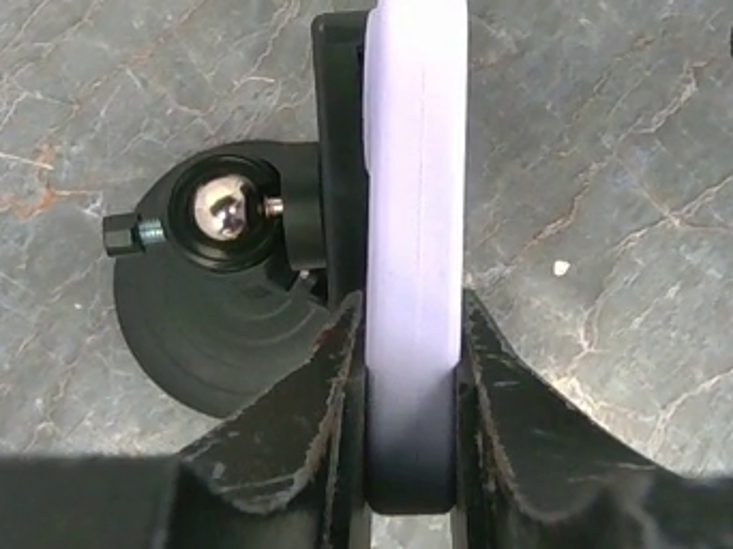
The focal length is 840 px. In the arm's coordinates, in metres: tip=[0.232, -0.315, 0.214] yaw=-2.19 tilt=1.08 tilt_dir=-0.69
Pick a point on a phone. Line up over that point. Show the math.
Phone: pixel (419, 185)
Where the gripper would land: (414, 312)
Error right in the image: about -0.004 m
Error up in the image: about 0.014 m
Image right, in the arm's axes = (cos(yaw), sin(yaw)) = (cos(-2.19), sin(-2.19)) = (-0.580, -0.814)
Image up, in the arm's axes = (-sin(yaw), cos(yaw)) = (0.814, -0.580)
Move = error right * image right + error up * image up = -0.004 * (-0.580, -0.814) + 0.014 * (0.814, -0.580) = (0.014, -0.005) m
Target = tip + move = (0.232, -0.315) + (0.014, -0.005) = (0.246, -0.320) m
Length of the move = sqrt(0.014^2 + (-0.005)^2) = 0.015 m
Lined up to begin with (within 0.02 m)? 0.015 < 0.02, so yes
